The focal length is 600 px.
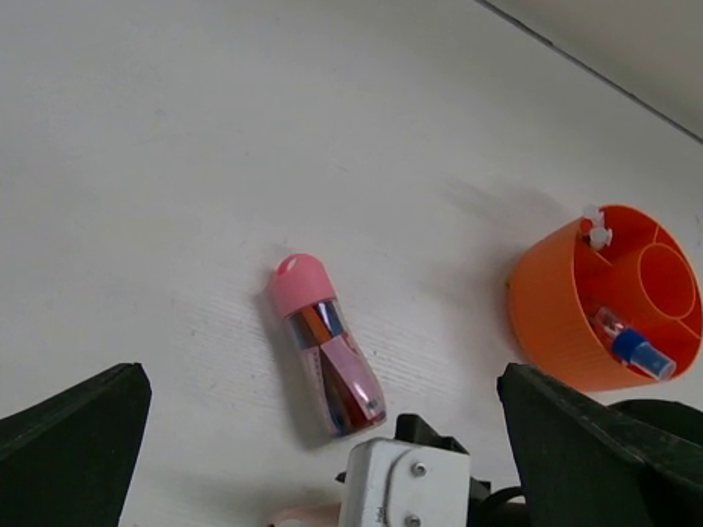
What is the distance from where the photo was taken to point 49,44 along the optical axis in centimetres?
42.9

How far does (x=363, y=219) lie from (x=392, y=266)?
4.5 cm

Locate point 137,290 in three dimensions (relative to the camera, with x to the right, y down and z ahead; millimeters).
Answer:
(-144, 19, 396)

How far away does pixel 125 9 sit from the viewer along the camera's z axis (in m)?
0.47

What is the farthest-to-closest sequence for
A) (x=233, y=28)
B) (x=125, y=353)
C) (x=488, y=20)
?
(x=488, y=20), (x=233, y=28), (x=125, y=353)

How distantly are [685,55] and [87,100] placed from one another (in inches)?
24.58

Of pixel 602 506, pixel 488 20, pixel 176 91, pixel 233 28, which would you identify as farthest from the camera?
pixel 488 20

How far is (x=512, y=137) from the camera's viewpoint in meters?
0.61

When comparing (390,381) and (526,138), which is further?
(526,138)

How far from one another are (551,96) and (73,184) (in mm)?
493

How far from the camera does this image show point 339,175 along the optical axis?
499 mm

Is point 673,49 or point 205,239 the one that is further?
point 673,49

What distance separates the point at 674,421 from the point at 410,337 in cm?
26.9

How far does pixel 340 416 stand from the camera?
39.0 centimetres

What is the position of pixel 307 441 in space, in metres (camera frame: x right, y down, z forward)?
(-0.031, 0.126, 0.411)

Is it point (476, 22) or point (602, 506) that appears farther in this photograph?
point (476, 22)

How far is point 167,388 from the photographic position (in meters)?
0.38

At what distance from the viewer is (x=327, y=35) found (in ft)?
1.78

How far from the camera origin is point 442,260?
516 mm

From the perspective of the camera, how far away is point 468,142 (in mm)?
577

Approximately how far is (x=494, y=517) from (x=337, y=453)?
0.16m

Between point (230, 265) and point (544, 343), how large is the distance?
25.5 cm

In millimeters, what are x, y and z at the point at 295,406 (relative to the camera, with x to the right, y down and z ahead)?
(-40, 102, 416)
